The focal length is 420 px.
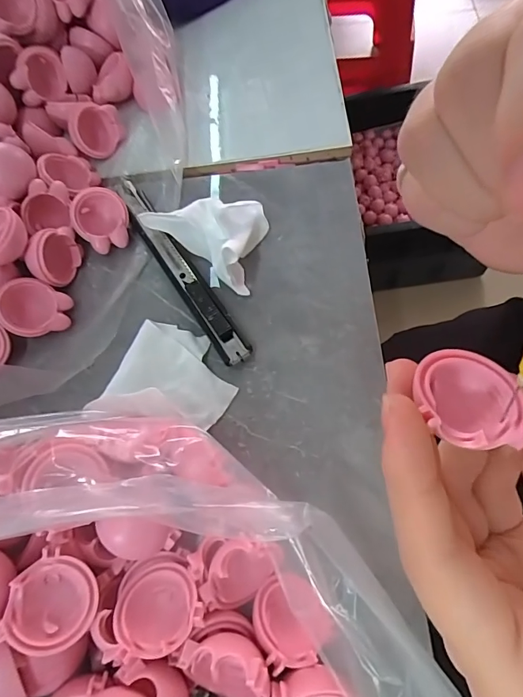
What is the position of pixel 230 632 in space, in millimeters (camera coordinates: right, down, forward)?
(-11, 101, 151)

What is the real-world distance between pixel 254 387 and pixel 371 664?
0.11 meters

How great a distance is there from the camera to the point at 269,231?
235 mm

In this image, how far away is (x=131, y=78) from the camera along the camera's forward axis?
0.26 metres

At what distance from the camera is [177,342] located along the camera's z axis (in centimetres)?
21.0

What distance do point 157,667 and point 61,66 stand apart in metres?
0.32

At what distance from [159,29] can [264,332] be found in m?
0.21

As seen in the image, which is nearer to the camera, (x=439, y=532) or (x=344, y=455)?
(x=439, y=532)

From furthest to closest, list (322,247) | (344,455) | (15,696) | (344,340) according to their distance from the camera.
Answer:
1. (322,247)
2. (344,340)
3. (344,455)
4. (15,696)

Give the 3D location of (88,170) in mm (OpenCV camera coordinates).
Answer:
(-103, -106, 253)

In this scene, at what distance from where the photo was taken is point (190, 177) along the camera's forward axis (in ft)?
0.86

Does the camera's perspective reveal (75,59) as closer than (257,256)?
No

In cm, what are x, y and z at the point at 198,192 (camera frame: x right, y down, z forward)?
(-3.8, -9.3, 25.3)

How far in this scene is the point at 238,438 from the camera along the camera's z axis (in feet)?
0.64

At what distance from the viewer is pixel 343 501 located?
18.1 cm

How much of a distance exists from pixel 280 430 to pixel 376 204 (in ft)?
2.89

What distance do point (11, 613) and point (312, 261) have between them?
19.5cm

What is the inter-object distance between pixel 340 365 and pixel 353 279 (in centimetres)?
4.8

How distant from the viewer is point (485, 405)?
12.2 cm

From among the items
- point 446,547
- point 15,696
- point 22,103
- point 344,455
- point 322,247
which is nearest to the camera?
point 446,547

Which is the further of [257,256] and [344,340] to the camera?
[257,256]

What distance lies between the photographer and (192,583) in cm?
15.3

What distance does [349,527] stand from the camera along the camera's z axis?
0.18m
